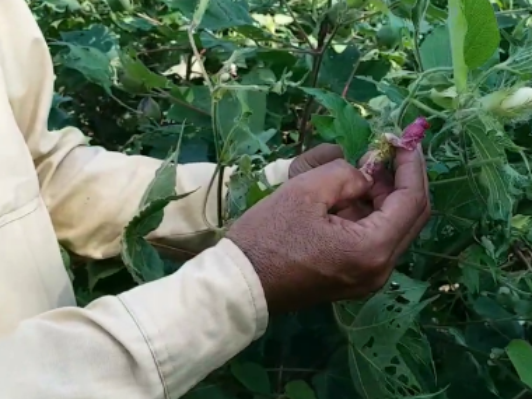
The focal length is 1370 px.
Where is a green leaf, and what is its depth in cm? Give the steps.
Location: (150, 221)
Opposite edges: (136, 282), (178, 146)
Span in pixels = √((178 − 136)² + (282 − 146)²) = 142 px
Actual span ≈ 11.0 cm
Distance = focal length × actual span ÷ span in pixels = 1370 × 11.0 ÷ 142 = 106.1 cm
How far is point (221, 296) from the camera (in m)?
1.001
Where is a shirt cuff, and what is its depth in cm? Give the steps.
Location: (199, 315)
Opposite edges: (157, 368), (248, 259)
Span in pixels = √((248 − 157)² + (368 − 259)²) = 142 px
Actual span ≈ 10.4 cm
Distance = focal length × actual span ÷ span in pixels = 1370 × 10.4 ÷ 142 = 100.3 cm
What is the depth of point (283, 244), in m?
1.006
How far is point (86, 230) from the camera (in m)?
1.229
